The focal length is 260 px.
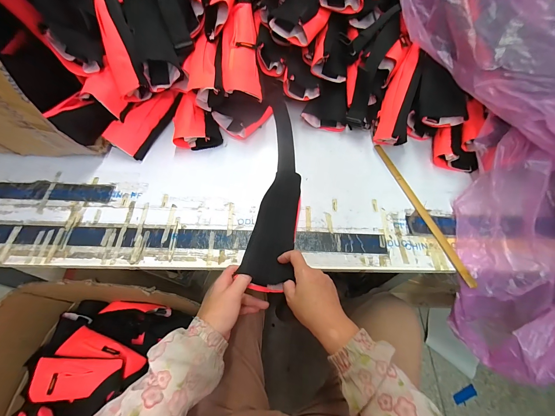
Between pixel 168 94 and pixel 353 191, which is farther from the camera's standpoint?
pixel 168 94

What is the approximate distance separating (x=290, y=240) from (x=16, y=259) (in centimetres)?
48.7

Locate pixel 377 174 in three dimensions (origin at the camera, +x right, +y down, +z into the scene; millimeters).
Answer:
(215, -71, 562)

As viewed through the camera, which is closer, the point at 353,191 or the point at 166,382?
the point at 166,382

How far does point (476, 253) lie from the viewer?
469 millimetres

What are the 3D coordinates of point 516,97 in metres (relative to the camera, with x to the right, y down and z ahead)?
(0.358, -0.166, 0.392)

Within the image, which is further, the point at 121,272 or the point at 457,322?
the point at 121,272

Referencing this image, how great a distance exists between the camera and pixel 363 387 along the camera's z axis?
0.30m

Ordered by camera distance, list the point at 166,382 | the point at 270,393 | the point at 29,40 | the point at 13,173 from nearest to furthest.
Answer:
1. the point at 166,382
2. the point at 29,40
3. the point at 13,173
4. the point at 270,393

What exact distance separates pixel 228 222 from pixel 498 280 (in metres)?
0.50

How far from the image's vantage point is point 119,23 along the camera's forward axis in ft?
1.70

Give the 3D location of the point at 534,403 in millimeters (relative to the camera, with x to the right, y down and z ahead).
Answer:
(949, 722, 966)

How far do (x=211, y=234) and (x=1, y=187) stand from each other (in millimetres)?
438

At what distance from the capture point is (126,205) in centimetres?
52.3

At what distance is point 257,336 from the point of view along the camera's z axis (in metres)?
0.52

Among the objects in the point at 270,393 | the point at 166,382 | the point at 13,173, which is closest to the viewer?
the point at 166,382

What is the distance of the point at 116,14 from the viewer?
52.2 cm

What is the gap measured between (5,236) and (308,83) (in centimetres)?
67.3

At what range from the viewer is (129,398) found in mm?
299

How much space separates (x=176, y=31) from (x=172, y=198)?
1.127 ft

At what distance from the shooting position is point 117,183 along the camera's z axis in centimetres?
54.9

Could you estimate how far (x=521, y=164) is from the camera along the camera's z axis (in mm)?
450

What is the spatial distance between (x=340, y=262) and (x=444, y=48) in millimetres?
427
